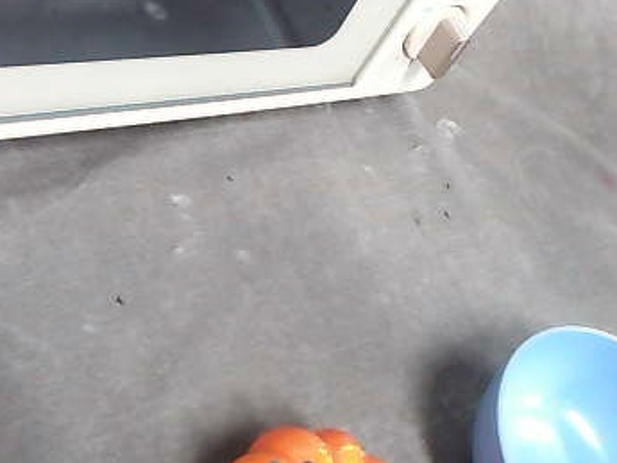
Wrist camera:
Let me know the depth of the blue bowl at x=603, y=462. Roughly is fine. approx. 44 cm
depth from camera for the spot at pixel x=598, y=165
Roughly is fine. approx. 60 cm
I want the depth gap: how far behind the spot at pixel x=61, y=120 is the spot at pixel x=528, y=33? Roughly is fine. approx. 27 cm
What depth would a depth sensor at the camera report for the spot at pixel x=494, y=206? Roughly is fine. approx. 52 cm
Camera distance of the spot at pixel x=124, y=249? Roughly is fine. approx. 39 cm
